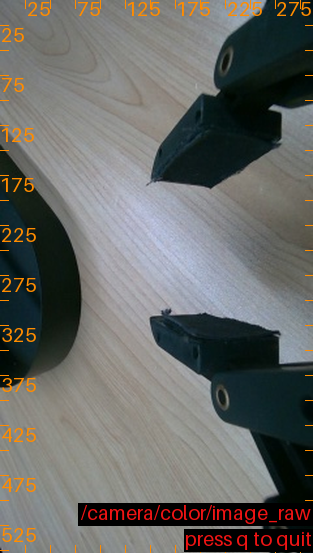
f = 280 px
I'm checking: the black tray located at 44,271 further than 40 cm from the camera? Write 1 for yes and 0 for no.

0

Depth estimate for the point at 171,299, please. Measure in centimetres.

Roughly 15.8 cm.

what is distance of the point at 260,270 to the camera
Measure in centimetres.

That's 12.9 cm.

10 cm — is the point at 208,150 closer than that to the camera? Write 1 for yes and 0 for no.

1

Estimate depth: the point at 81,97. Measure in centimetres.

Maybe 18.1 cm.

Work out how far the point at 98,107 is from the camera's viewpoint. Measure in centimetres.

17.3 cm, roughly.

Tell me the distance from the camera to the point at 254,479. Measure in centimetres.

About 14.1 cm from the camera.

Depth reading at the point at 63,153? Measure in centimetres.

I'd say 19.5 cm.

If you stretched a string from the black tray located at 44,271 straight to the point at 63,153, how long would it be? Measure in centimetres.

Roughly 8.4 cm in a straight line.

